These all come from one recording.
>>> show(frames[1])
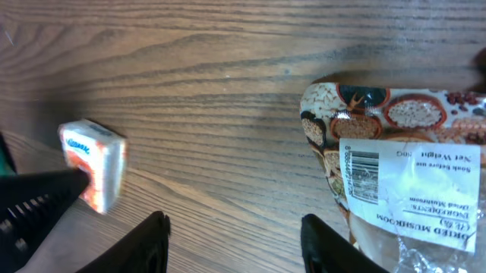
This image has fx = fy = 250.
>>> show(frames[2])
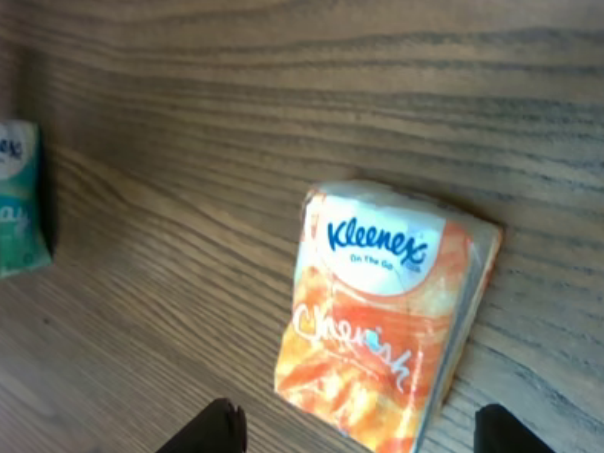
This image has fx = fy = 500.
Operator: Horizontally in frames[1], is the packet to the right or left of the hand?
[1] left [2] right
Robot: [1] left
